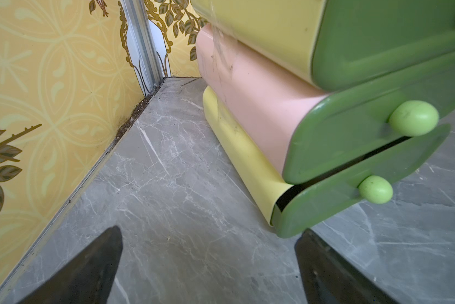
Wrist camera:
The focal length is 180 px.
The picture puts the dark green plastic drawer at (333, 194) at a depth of 6.4 inches.
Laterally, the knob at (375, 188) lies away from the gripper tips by 6.0 inches right.
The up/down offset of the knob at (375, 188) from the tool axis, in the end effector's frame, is 1.1 inches down.
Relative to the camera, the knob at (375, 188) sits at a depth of 6.5 inches.
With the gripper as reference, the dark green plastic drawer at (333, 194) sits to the right.
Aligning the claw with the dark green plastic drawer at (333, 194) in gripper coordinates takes 4.4 inches right and 1.2 inches down.
